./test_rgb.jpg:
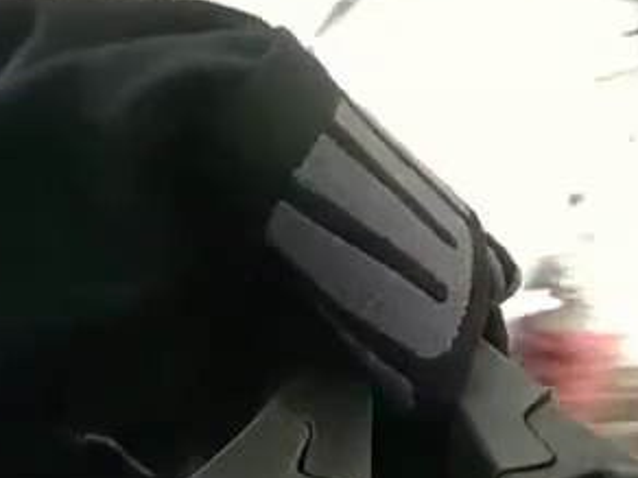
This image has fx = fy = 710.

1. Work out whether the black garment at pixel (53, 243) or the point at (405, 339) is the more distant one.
black garment at pixel (53, 243)
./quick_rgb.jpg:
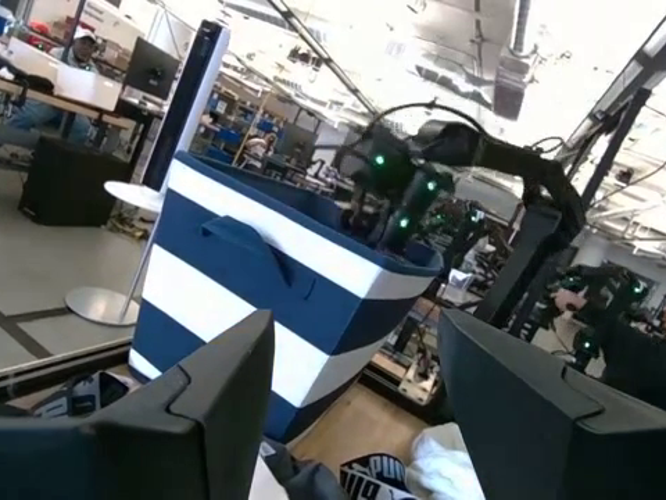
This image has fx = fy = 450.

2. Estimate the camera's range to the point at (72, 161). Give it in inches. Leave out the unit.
126.8
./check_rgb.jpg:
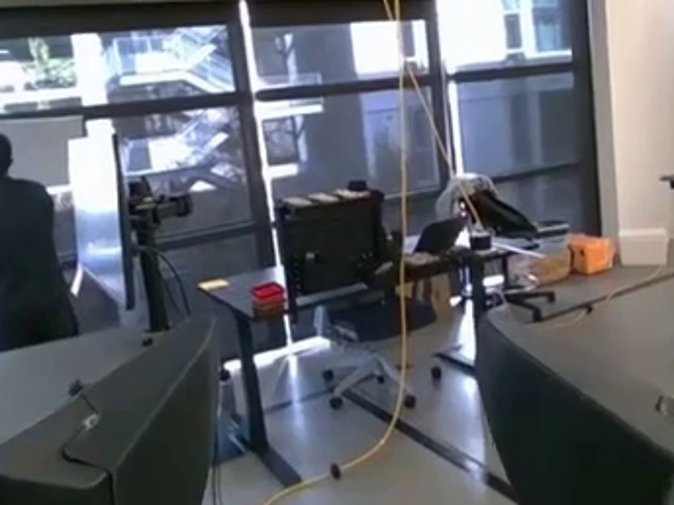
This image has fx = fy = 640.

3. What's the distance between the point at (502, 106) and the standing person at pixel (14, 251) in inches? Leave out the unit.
146.1
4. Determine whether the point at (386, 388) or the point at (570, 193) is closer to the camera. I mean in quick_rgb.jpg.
point at (570, 193)
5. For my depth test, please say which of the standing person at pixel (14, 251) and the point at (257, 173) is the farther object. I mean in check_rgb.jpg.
point at (257, 173)
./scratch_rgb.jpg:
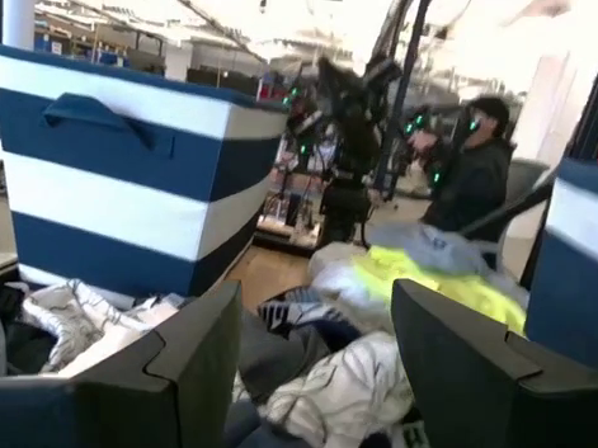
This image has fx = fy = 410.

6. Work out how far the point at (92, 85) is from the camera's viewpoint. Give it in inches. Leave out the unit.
14.9
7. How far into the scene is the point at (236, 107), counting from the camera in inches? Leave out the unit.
14.6
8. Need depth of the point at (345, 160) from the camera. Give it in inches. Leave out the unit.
27.5
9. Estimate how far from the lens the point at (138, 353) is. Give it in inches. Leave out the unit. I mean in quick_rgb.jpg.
20.3
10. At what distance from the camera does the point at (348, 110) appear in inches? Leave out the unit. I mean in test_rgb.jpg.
3.6
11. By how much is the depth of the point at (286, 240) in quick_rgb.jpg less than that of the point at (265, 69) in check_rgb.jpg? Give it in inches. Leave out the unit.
146.6
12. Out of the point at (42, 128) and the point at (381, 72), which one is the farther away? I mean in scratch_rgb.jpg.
point at (381, 72)
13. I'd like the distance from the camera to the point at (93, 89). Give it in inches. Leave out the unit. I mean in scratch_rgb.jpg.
14.9
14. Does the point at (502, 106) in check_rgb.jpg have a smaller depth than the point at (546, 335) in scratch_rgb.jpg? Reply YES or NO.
NO.
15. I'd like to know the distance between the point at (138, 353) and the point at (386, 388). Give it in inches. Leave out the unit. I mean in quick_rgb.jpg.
17.1
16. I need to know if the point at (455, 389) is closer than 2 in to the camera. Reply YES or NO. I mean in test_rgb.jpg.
NO.
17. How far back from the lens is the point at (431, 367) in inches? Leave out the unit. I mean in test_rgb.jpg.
3.3
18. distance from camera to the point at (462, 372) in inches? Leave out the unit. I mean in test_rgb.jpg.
3.2
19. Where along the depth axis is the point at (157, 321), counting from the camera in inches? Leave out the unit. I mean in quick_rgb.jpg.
19.7
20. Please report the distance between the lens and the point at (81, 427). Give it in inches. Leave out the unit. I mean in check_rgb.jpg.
2.6
